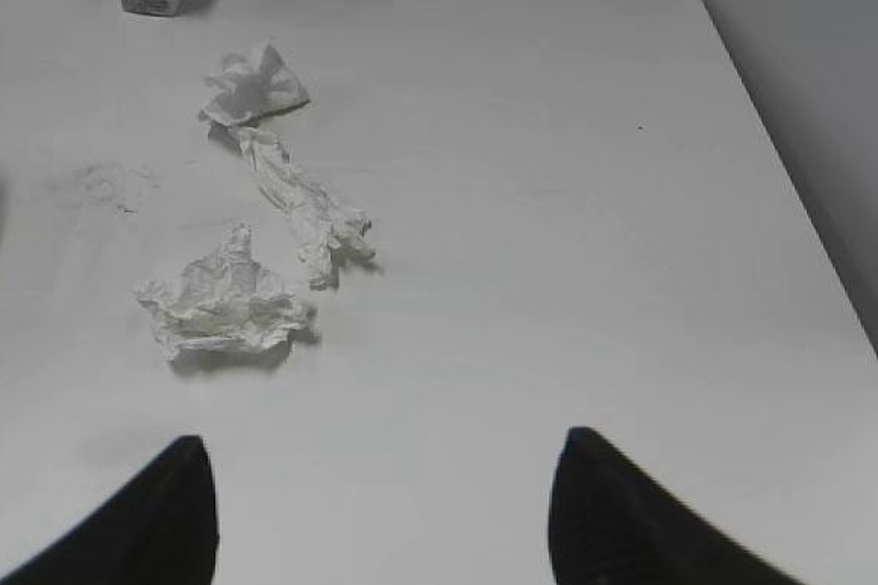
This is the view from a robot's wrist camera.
**Fingertips to the paper located at column 232, row 306, what's the distance?**
11.0 in.

